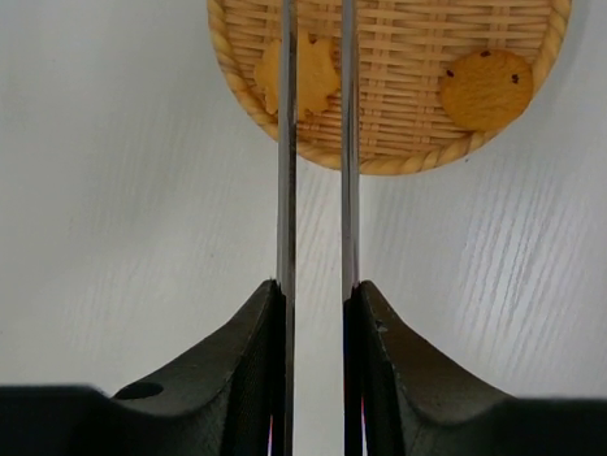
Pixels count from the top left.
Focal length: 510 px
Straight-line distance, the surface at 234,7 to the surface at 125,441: 26 centimeters.
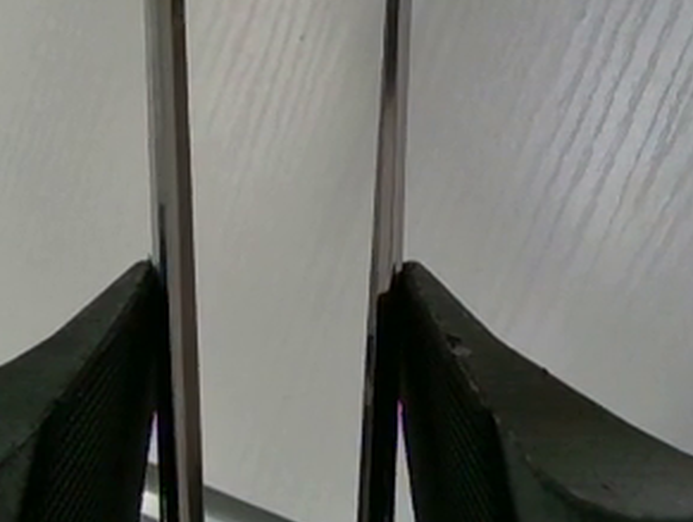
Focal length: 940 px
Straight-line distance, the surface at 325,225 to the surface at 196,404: 7 centimeters.
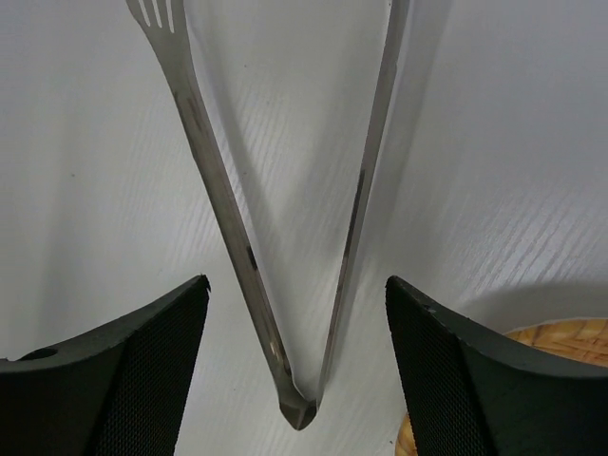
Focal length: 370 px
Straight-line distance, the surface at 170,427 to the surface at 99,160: 18 centimeters.
